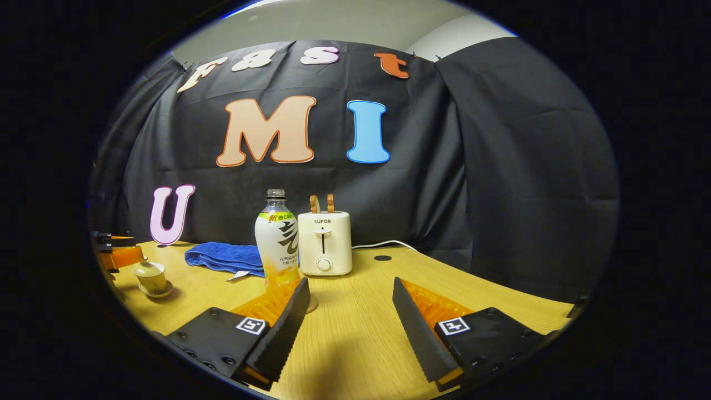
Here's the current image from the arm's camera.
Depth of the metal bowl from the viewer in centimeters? Not in the image
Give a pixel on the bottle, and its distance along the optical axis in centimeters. (x=278, y=241), 21.7 cm
